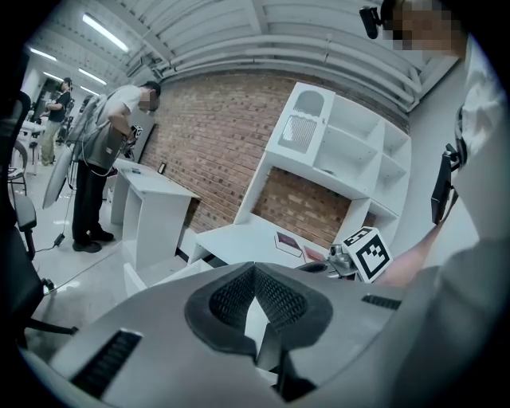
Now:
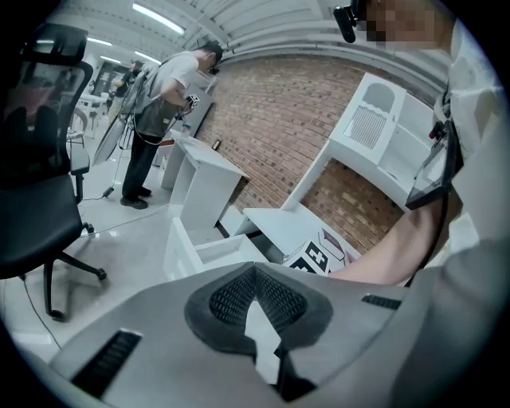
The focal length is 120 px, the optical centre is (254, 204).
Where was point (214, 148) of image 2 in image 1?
[160, 172]
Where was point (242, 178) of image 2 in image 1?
[192, 199]
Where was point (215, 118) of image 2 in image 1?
[158, 140]
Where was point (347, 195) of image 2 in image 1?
[292, 196]
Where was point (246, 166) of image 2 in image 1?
[195, 187]
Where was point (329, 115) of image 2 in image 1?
[266, 126]
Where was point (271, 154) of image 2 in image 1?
[217, 171]
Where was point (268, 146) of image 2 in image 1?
[212, 163]
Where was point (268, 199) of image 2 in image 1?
[222, 215]
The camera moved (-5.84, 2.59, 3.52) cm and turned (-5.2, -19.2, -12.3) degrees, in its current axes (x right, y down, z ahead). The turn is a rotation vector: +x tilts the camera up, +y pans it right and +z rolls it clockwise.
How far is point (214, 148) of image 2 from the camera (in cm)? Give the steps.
Same point in image 1: (160, 172)
Lens distortion: too large to triangulate
Estimated depth ≈ 155.2 cm
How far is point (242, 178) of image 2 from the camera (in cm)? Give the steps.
Same point in image 1: (192, 199)
Lens distortion: small
Without the rotation = (192, 199) rotated by (5.2, 19.2, 12.3) degrees = (240, 181)
Disparity in y = 181 − 178 = 3 px, too small to triangulate
Estimated depth ≈ 130.0 cm
